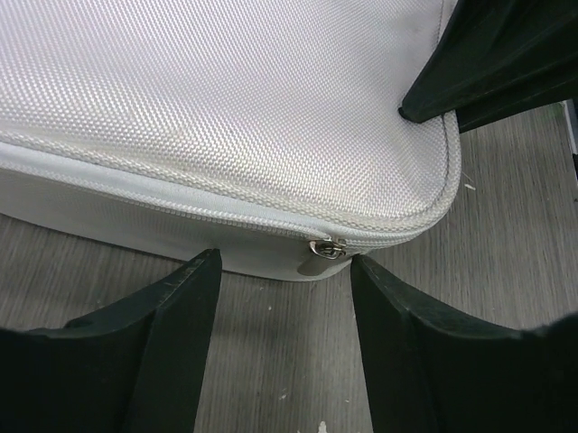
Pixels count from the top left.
Operator: The surface at (10, 241) is how far from the camera, in cm? Digits only.
Robot: 17.6
Operator: How far from the surface at (400, 209) is the surface at (329, 50), in cm? Digits only.
Robot: 7.4
Operator: I'm trying to figure out if the surface at (270, 229) or the surface at (461, 417) is closer to the camera. Which?
Robot: surface at (461, 417)
Operator: For this image, is the surface at (400, 209) less than 5 centimetres away from the camera?
Robot: no
Operator: Next: the surface at (556, 278) or the surface at (216, 228), which is closer to the camera?
Robot: surface at (216, 228)
Operator: How far does the camera sit from the surface at (329, 50), in cm? Digits only.
Robot: 14.5
Operator: Could you tell me how far apart the surface at (10, 241) and the surface at (461, 417) really are, in cm? Digits only.
Robot: 20.7
